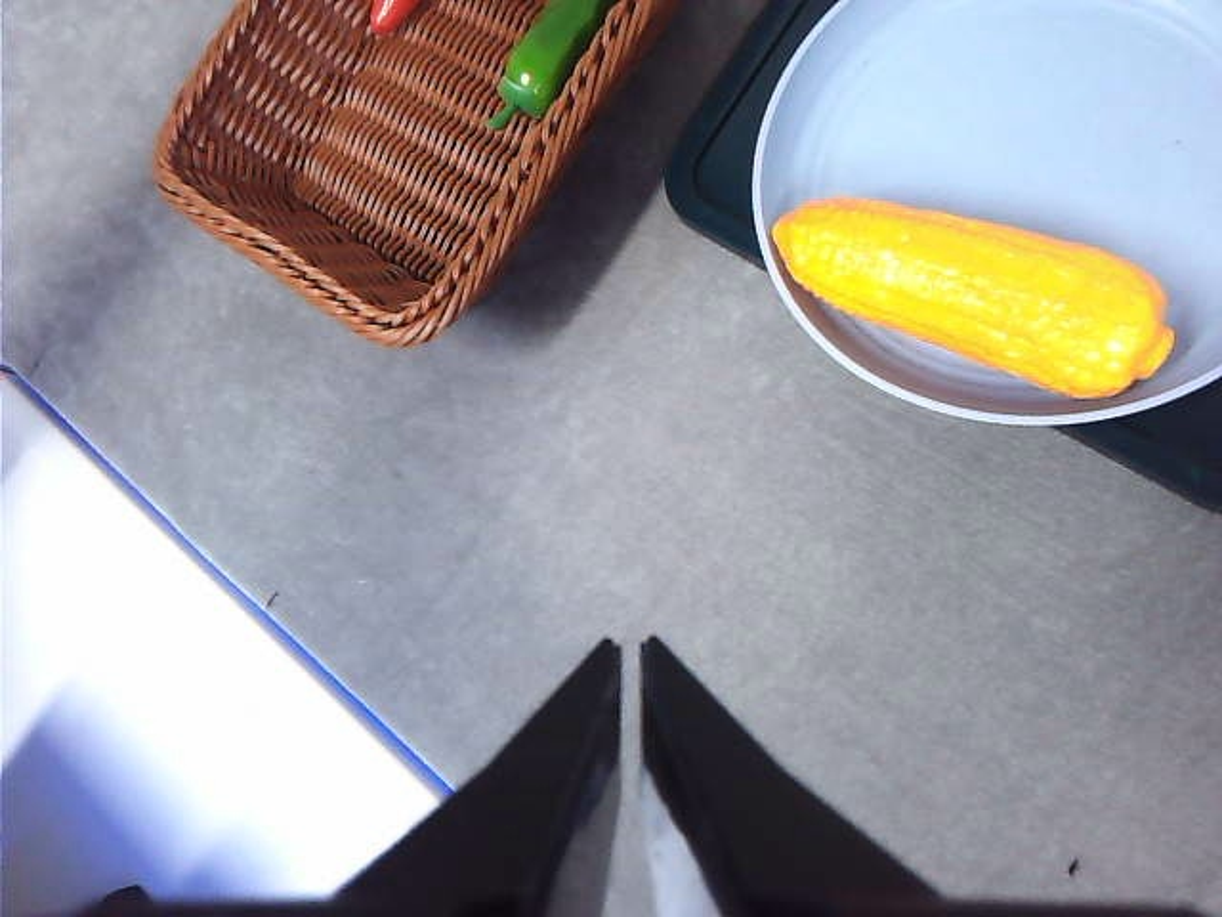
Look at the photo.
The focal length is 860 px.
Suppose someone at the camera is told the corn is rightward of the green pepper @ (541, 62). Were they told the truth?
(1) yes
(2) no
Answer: (1) yes
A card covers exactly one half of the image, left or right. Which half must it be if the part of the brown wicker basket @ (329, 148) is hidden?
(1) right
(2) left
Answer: (2) left
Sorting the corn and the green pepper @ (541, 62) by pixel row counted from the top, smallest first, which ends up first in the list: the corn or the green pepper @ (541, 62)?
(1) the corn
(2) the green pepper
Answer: (2) the green pepper
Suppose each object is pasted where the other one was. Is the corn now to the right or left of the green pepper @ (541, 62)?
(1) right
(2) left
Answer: (2) left
